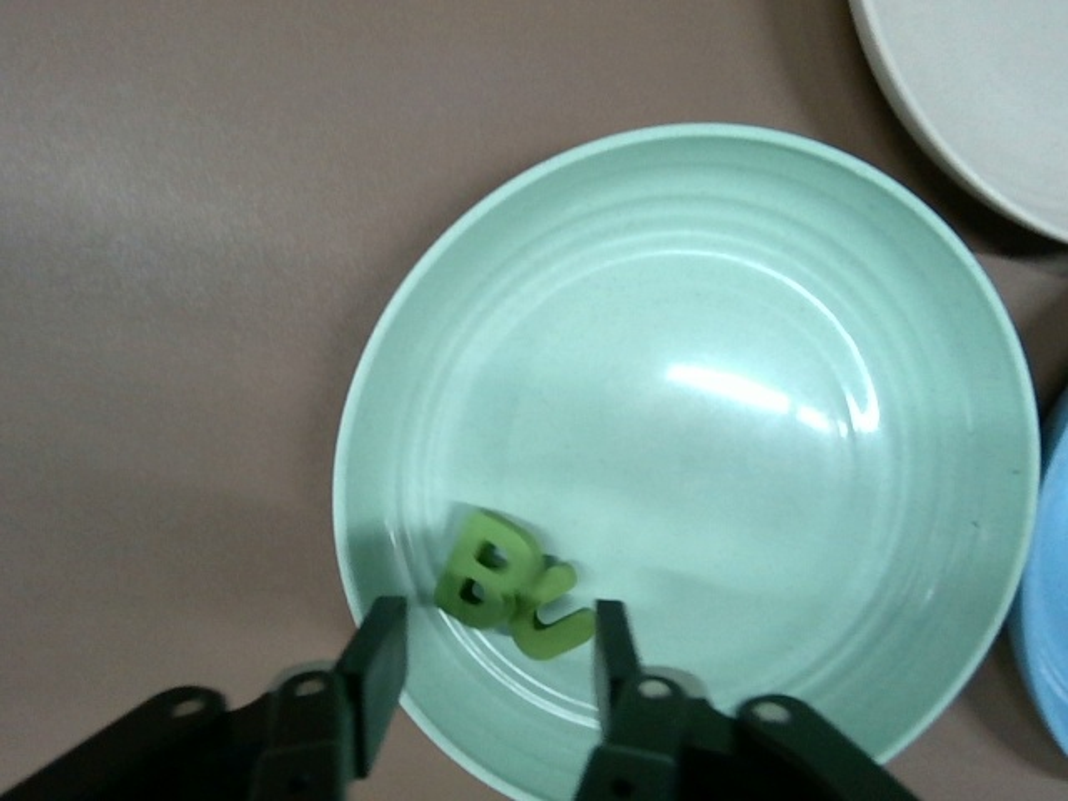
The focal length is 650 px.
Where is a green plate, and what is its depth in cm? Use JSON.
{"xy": [701, 332], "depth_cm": 19.4}
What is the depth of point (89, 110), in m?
0.174
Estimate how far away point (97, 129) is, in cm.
17.4
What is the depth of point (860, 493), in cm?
20.4
